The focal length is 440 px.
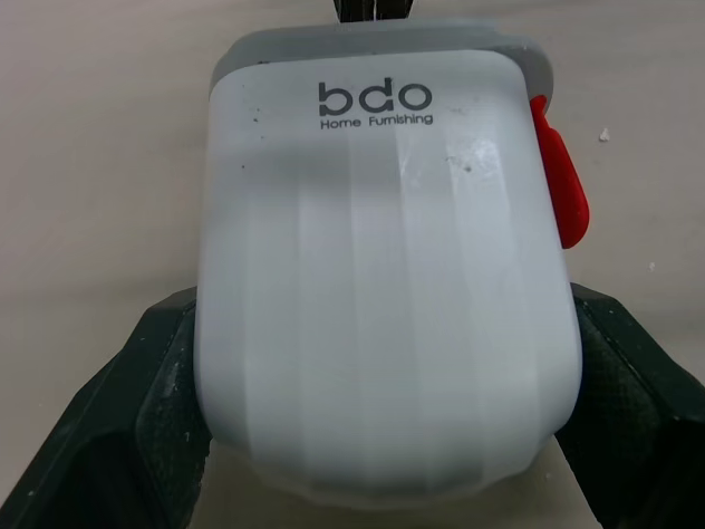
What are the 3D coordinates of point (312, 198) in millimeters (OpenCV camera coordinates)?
(-6, -10, 69)

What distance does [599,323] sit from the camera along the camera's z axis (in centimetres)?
7.0

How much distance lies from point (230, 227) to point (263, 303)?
0.047ft

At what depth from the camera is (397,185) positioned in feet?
0.225

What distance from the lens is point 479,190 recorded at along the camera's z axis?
69mm

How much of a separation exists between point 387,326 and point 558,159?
0.054 metres

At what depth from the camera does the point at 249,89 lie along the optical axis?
78 mm

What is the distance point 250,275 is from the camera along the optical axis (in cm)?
6.5

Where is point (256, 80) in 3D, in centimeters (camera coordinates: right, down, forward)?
(-1.7, -3.3, 7.9)

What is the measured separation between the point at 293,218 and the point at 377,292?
1.8 cm

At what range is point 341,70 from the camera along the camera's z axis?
0.255 feet

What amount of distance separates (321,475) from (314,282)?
2.7 cm

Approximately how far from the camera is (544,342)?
0.062 m

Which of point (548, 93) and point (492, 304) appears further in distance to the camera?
point (548, 93)

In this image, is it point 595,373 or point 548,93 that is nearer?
point 595,373

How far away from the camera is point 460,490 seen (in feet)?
0.201
